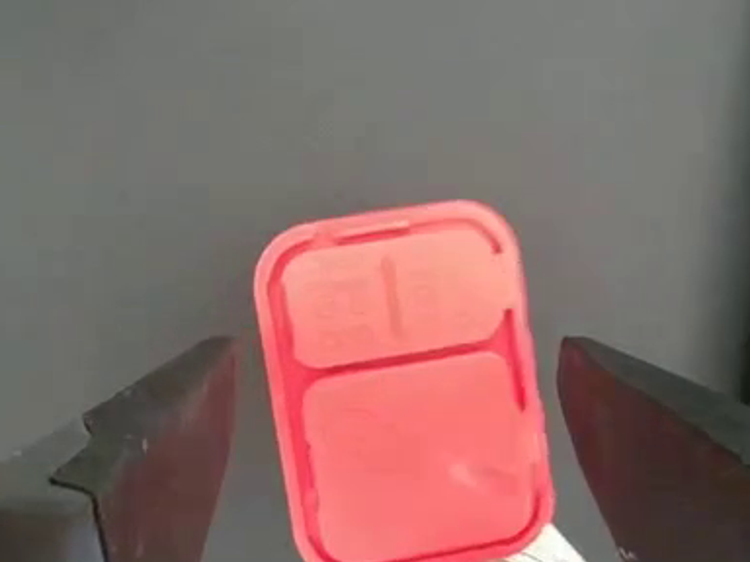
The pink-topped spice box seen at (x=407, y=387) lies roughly 0.5 centimetres from the fingertips.
